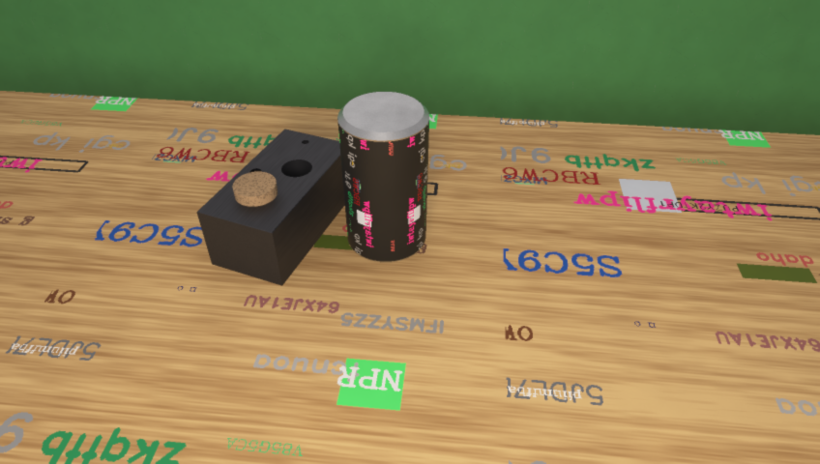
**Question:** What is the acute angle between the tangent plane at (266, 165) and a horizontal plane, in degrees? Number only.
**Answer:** 1

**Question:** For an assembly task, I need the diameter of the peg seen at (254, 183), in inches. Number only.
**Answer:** 1.3

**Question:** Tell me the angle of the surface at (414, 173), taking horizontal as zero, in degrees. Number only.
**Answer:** 90

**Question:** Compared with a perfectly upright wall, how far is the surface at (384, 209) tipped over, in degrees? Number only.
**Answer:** 0

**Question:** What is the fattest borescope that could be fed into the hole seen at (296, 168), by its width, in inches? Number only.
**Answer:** 1.0

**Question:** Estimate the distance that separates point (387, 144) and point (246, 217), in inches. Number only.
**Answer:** 4.8

